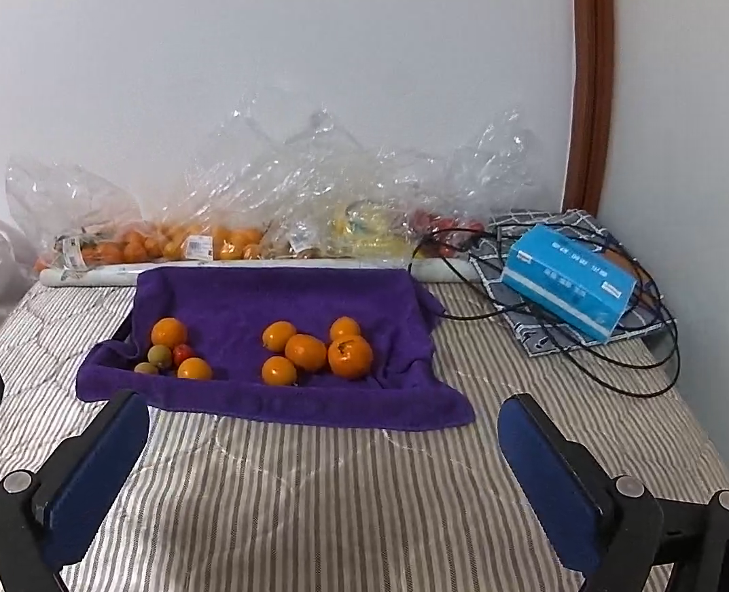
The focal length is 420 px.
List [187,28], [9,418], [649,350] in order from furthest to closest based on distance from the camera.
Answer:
[187,28] → [649,350] → [9,418]

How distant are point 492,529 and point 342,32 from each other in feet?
2.09

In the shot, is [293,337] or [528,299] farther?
[528,299]

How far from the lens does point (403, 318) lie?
46.0cm

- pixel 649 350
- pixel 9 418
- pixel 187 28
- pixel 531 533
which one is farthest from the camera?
pixel 187 28

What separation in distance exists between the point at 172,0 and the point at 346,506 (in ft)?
2.26

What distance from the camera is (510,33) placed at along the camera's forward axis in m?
0.55

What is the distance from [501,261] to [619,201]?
0.929 feet

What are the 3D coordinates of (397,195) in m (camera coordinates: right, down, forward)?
(0.047, -0.138, 0.567)

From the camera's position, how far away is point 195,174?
57.4cm

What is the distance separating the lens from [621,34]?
484 mm

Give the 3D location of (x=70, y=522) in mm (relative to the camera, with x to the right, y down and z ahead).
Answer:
(-57, 47, 60)

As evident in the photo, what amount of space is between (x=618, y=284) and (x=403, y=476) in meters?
0.33

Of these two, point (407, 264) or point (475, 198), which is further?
point (475, 198)

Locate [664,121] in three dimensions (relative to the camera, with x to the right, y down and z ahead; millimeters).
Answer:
(440, -239, 447)

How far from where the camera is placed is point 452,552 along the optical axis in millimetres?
260

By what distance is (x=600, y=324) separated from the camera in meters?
0.42

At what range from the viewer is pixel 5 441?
299 millimetres

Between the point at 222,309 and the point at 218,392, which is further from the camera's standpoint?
the point at 222,309

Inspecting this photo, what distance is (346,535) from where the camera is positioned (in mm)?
274

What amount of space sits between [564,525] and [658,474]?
339mm

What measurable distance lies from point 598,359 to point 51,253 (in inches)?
30.52

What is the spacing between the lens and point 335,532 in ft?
0.91
